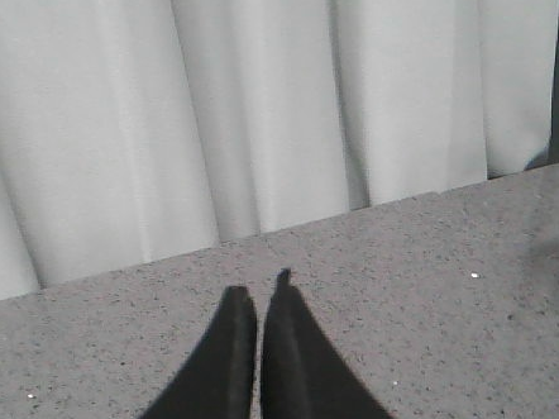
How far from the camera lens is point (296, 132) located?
0.539 meters

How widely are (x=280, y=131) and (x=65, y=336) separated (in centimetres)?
23.5

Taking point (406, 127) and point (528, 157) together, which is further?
point (528, 157)

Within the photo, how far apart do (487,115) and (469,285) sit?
0.211m

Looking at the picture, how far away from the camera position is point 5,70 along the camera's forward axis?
1.506ft

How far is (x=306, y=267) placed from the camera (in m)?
0.533

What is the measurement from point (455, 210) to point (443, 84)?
0.120 metres

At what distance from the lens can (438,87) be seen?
1.815ft

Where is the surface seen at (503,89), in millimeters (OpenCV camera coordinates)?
(224, -120, 625)

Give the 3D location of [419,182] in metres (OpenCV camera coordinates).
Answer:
(0.136, -0.026, 0.612)

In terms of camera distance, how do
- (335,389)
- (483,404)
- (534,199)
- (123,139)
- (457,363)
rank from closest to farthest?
(335,389), (483,404), (457,363), (123,139), (534,199)

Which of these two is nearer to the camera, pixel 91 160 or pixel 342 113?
pixel 91 160

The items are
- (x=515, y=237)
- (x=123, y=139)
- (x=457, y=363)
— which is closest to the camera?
(x=457, y=363)

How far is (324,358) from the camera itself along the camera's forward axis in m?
0.088

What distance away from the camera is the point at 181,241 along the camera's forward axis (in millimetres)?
550

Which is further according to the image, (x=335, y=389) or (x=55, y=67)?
(x=55, y=67)

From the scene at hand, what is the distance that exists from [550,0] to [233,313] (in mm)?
576

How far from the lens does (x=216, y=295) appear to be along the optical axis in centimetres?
50.8

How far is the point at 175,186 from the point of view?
1.690ft

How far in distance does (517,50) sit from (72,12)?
16.22 inches

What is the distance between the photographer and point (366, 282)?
0.511 metres

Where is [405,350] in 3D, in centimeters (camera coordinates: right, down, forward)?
(8.7, 9.7, 44.8)

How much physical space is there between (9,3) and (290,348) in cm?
42.9
